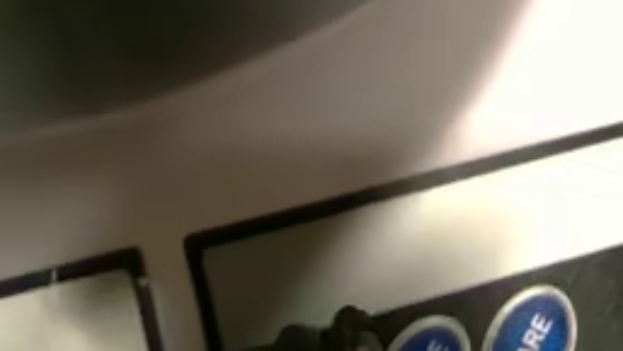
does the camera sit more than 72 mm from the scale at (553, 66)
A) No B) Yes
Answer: B)
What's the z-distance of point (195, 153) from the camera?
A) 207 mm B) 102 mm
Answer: B)
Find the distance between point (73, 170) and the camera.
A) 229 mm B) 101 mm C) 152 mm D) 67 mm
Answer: B)
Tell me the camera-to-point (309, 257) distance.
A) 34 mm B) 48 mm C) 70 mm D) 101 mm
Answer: D)
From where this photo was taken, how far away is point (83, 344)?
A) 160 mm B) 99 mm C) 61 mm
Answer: B)
